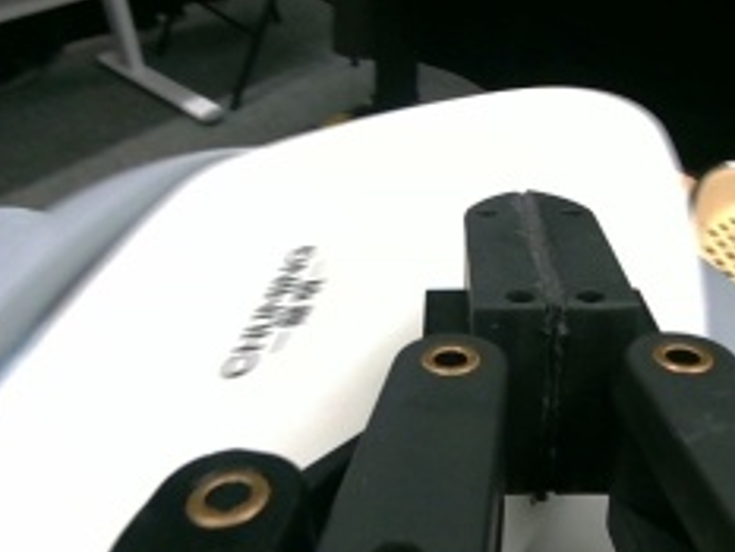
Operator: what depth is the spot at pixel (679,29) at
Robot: 1161 millimetres.
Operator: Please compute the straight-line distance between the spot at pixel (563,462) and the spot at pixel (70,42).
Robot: 2443 millimetres.
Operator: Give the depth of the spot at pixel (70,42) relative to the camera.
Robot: 2232 millimetres.
